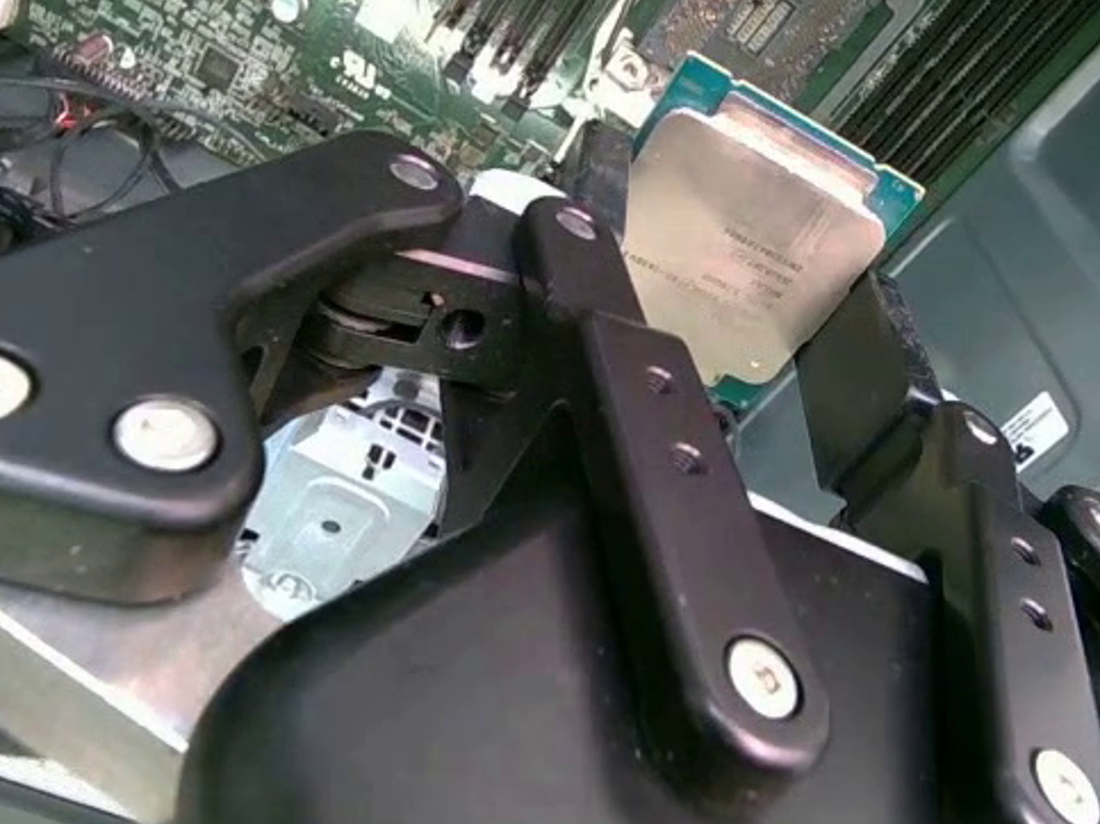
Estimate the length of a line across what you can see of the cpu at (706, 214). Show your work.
True size ~ 4.2 cm
Edges: (630, 164), (837, 302)
Size in pixels = sqrt((837 - 630)**2 + (302 - 164)**2) = 249 px
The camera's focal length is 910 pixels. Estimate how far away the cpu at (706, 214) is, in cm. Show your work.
Distance from the camera = focal length * true size / size in pixels = 910 * 4.2 / 249 = 15.3 cm
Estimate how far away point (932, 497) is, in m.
0.108
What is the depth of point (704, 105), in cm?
13.8
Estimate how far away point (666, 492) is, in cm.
7.3
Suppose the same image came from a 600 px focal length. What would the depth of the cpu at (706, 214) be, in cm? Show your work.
Distance from the camera = focal length * true size / size in pixels = 600 * 4.2 / 249 = 10.1 cm
